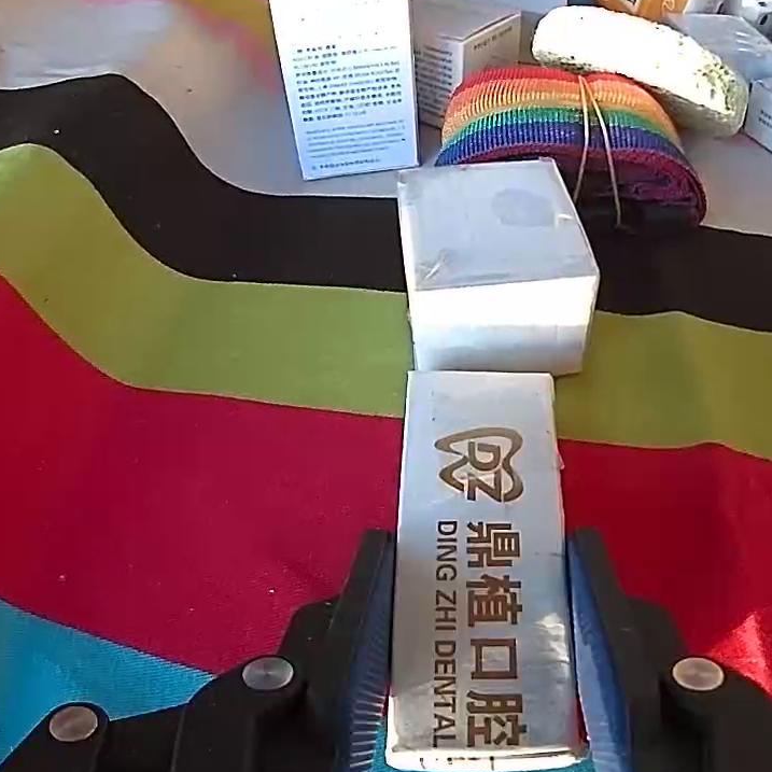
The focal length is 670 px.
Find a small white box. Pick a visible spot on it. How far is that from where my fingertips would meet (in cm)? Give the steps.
Where the fingertips would meet: pixel (476, 548), depth ≈ 13.1 cm
Small white box: pixel (496, 265), depth ≈ 13.6 cm
Forward = object depth − fingertip depth = 13.6 − 13.1 = 0.5 cm
Right of the fingertips ≈ 0.4 cm
Down from the fingertips ≈ -5.8 cm
Total distance = √(forward² + right² + down²) = √(0.5² + 0.4² + (-5.8)²) = 5.8 cm
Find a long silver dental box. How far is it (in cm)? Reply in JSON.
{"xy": [482, 566], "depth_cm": 11.0}
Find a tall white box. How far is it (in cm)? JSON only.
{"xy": [342, 50], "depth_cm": 18.2}
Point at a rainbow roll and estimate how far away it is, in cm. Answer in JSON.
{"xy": [563, 130], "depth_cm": 17.2}
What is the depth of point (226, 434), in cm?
14.9
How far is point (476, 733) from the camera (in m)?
0.093
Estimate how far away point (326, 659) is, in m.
0.081
